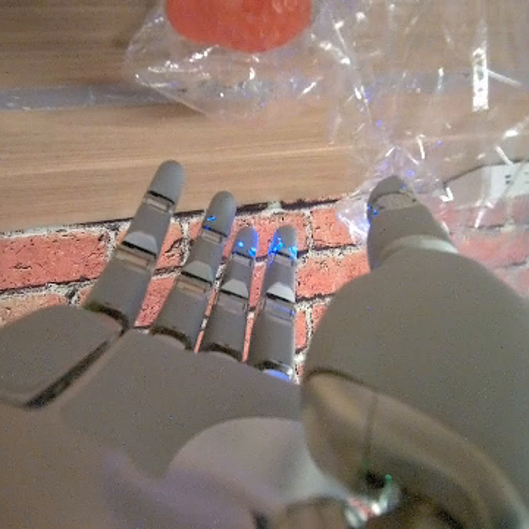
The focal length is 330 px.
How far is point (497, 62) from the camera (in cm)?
21.8
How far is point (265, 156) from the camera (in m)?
0.311
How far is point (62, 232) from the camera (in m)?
0.421
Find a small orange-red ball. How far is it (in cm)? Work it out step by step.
Pixel: (235, 19)
Edge pixels: (172, 27), (307, 27)
Size in the image = 307 - 172 = 135 px
Actual size ~ 6.4 cm
Distance = focal length * actual size / size in the image = 330 * 6.4 / 135 = 15.6 cm
